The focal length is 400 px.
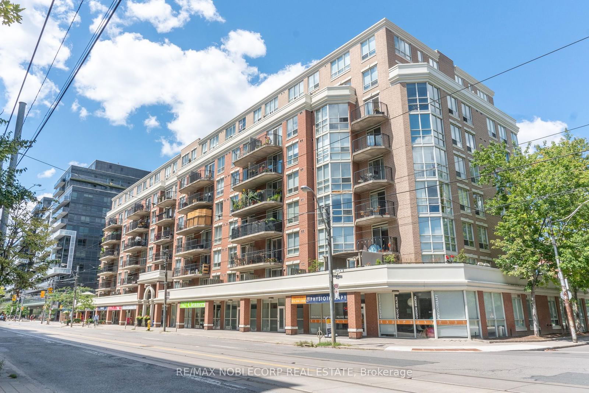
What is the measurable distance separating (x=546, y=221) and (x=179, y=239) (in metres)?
42.3

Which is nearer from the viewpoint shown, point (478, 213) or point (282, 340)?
point (282, 340)

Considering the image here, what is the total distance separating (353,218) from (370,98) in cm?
1062

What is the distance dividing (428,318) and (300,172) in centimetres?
1684

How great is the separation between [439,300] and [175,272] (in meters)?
36.8

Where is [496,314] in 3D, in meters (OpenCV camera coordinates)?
(14.38, 8.37, 28.59)

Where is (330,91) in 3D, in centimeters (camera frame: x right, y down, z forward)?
(325, -943, 3603)

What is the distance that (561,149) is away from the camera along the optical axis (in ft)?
108

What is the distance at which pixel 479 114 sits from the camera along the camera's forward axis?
4006 centimetres

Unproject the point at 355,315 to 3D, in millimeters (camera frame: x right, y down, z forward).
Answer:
(4184, 8092, 27469)

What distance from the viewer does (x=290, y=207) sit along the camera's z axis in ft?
123

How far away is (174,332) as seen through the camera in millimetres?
40125

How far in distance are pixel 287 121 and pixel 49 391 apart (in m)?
33.0

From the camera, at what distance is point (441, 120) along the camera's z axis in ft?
111

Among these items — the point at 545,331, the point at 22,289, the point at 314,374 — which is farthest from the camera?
the point at 545,331

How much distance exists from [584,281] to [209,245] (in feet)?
121

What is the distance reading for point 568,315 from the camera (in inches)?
1010

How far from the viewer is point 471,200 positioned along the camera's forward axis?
34.5m

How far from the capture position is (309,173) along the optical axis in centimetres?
3641

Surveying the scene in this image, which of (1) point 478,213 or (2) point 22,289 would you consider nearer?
(2) point 22,289

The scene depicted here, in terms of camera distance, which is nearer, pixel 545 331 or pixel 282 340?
pixel 282 340

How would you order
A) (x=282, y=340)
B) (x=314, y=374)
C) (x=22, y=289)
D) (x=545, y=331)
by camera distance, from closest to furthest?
(x=314, y=374)
(x=22, y=289)
(x=282, y=340)
(x=545, y=331)

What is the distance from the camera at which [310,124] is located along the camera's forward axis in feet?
124
